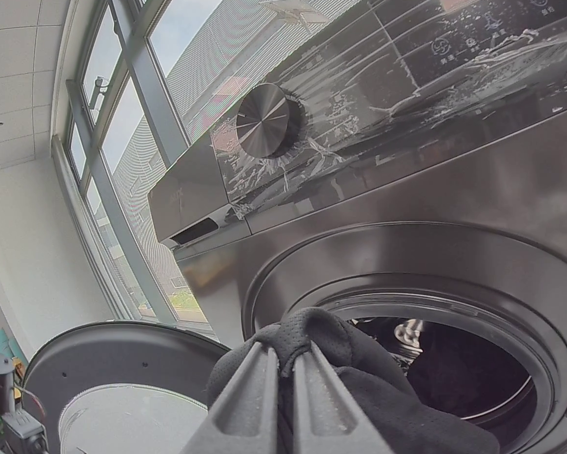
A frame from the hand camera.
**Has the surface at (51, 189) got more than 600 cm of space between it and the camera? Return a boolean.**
False

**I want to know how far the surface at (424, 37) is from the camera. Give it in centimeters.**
11.1

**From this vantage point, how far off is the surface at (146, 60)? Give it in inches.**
47.0

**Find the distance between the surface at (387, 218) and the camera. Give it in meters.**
0.171

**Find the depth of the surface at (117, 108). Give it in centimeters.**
173.0

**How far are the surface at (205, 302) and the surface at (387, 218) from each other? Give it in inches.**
12.2

